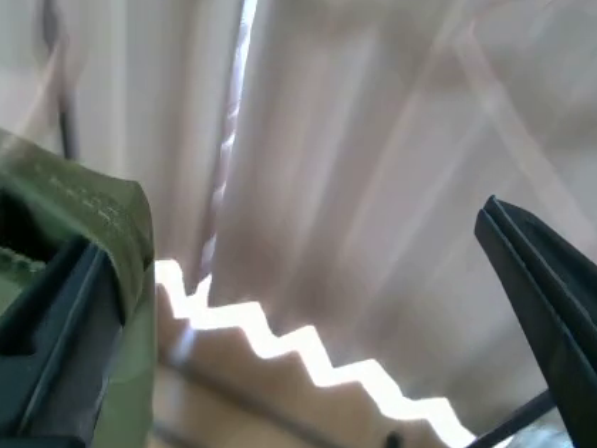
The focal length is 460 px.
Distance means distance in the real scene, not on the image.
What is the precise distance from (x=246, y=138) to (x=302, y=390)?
24.60 inches

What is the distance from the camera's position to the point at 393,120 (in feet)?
2.18

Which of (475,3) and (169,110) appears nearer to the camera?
(475,3)

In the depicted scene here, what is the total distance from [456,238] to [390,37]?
349 mm

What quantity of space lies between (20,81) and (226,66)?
1.286 ft

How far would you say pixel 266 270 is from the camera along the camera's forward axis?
0.97 meters

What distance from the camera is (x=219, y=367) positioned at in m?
1.06

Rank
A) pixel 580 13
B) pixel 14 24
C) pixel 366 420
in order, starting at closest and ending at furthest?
1. pixel 580 13
2. pixel 14 24
3. pixel 366 420

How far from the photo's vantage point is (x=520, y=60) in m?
0.57

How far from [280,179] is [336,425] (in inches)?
23.65

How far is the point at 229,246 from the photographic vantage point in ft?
3.14

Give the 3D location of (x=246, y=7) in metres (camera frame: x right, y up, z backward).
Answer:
(-0.069, 0.284, -0.603)

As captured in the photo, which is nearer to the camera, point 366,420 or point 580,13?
point 580,13

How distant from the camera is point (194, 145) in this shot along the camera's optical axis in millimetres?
785

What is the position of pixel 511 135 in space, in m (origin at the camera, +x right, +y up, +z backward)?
(0.287, 0.120, -0.631)

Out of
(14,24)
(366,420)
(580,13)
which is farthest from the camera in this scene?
(366,420)

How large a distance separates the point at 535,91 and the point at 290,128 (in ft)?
1.11

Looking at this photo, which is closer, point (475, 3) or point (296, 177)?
point (475, 3)

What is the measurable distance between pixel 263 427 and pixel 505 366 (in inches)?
20.68

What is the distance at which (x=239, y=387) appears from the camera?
1044mm

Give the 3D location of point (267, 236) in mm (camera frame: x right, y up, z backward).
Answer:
(-61, -25, -900)

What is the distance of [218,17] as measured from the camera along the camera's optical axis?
62.0 centimetres

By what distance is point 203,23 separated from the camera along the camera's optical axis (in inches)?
24.84
